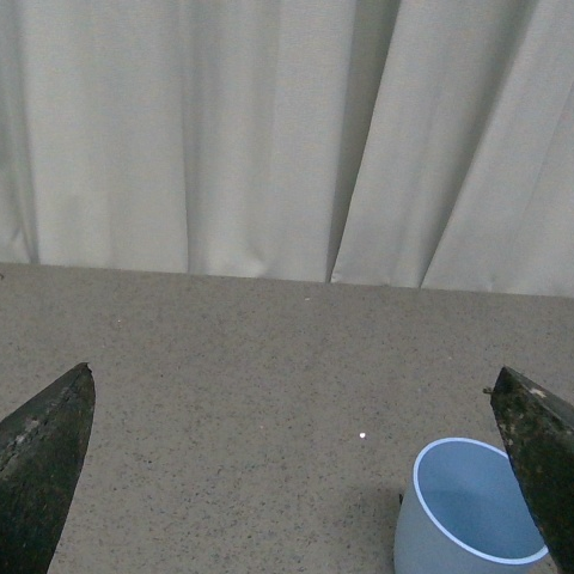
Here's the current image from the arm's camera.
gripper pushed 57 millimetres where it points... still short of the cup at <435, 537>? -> yep
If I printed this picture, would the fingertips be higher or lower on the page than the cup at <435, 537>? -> higher
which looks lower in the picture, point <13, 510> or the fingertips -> point <13, 510>
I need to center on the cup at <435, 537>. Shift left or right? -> right
